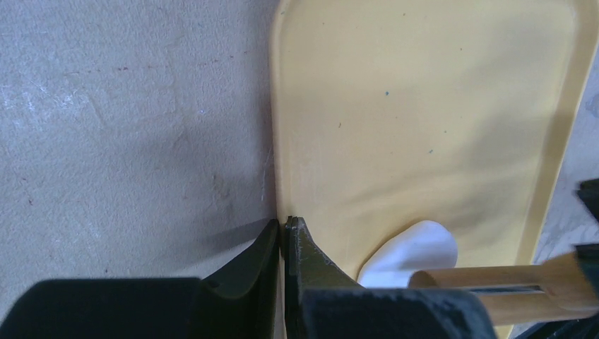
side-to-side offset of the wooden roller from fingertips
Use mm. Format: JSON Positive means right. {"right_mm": 116}
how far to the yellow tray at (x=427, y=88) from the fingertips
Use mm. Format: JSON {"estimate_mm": 103}
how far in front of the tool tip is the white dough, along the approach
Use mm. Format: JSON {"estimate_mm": 10}
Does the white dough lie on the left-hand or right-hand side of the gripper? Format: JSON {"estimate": "right"}
